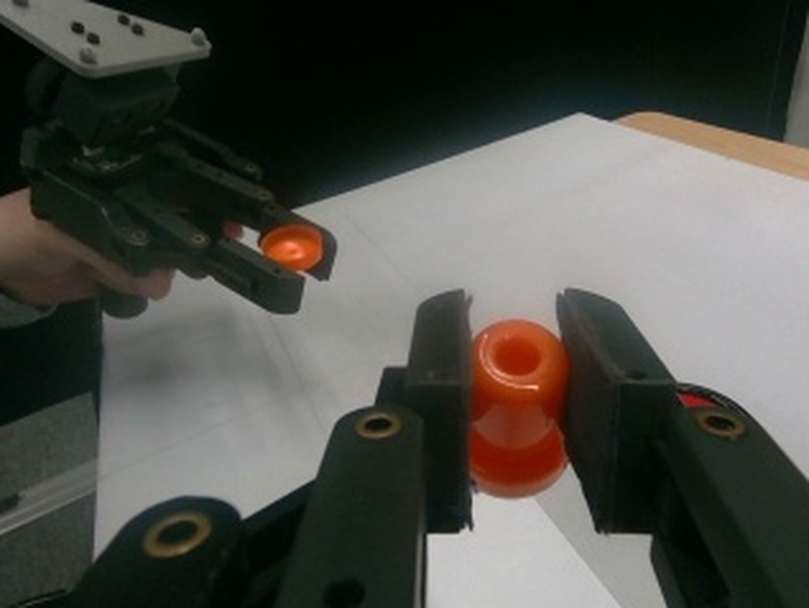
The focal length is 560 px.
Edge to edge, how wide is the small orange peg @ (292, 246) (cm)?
2.6 cm
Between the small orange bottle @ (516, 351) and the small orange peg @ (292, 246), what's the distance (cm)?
18.5 cm
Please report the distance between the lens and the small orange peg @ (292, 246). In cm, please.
24.7 cm
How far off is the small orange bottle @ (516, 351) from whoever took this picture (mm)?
87 mm
